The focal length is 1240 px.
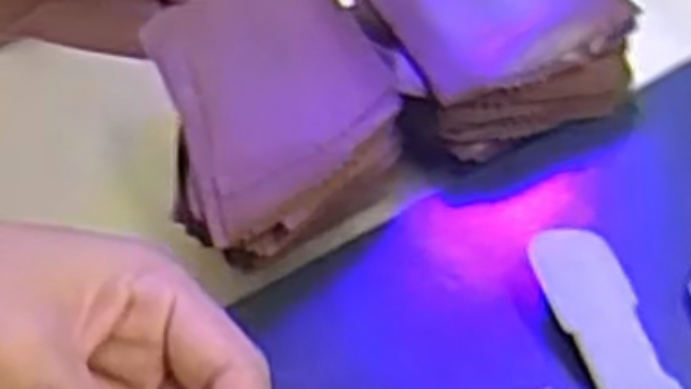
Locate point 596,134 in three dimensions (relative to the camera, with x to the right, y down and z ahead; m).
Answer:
(0.084, -0.020, 0.414)

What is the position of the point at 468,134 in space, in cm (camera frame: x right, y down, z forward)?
(4.1, -2.0, 40.6)

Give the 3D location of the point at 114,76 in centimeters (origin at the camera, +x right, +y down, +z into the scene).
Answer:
(-8.9, -4.6, 48.3)

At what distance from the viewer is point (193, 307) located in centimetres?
30.9

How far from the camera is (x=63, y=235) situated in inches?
12.56

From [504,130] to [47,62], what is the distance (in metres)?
0.189

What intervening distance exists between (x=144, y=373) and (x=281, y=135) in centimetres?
9.6

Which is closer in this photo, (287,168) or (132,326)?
(132,326)

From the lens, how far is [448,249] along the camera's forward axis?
40.3 centimetres

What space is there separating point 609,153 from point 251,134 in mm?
121

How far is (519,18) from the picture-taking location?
40.2 cm

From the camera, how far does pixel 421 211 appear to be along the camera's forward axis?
410mm

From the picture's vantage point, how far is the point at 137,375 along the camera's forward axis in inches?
12.40

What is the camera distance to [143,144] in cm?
48.2

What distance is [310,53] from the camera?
0.397m

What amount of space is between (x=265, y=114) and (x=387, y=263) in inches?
2.46

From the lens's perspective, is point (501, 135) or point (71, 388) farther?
point (501, 135)

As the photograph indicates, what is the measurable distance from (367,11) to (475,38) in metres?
0.037

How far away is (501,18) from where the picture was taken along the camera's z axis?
40.2 centimetres

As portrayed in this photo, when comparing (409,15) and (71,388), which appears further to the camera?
(409,15)

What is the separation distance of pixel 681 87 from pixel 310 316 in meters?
0.148
